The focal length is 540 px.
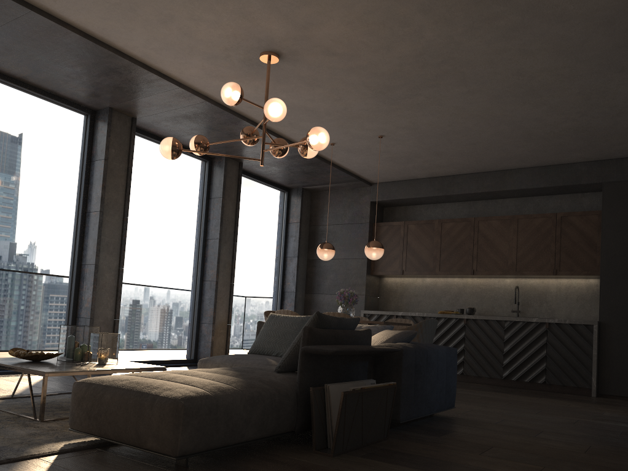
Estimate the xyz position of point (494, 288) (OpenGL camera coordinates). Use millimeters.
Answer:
(2721, -805, -8121)

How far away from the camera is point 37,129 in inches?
233

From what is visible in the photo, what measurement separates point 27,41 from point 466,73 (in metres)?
3.91

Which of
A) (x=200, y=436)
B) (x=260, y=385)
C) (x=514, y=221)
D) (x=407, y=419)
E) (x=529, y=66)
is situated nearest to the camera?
(x=200, y=436)

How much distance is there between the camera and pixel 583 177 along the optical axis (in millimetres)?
7272

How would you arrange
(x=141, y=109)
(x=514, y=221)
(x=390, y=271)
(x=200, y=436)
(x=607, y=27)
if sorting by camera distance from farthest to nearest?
(x=390, y=271) → (x=514, y=221) → (x=141, y=109) → (x=607, y=27) → (x=200, y=436)

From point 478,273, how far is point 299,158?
122 inches

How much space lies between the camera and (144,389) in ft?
8.40

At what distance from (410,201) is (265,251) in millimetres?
2503

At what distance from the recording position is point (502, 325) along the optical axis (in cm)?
741

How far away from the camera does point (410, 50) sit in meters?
4.76

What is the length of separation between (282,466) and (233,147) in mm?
5532

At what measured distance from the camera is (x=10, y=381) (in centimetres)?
490

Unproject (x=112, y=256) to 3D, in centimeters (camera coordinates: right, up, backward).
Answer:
(-232, -25, -627)

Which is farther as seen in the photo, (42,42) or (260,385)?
(42,42)

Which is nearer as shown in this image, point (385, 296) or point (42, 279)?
point (42, 279)

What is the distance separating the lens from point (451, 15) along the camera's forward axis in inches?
166

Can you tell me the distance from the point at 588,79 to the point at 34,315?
5947mm

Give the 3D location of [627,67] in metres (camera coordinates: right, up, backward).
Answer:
(2.68, 1.43, -4.80)

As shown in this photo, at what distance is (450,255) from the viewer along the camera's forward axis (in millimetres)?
8247

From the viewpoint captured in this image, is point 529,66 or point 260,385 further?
point 529,66

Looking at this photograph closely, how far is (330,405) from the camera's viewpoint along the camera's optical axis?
3.01 meters

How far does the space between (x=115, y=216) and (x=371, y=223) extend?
4215mm
